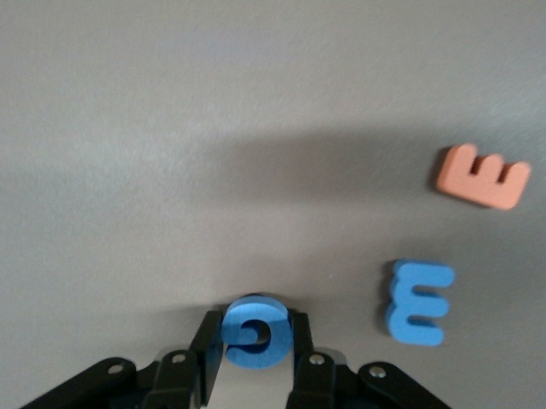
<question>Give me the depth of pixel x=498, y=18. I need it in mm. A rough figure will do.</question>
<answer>139mm.</answer>
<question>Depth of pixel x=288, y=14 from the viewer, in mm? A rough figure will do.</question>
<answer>143mm.</answer>
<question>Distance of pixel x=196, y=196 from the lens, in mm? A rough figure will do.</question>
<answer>155mm.</answer>
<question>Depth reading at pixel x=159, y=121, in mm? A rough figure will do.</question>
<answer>151mm.</answer>
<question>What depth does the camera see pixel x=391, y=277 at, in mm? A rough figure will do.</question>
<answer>155mm.</answer>
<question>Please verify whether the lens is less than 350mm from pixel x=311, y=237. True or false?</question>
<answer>True.</answer>
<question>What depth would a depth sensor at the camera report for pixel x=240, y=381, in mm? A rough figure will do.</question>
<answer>165mm.</answer>
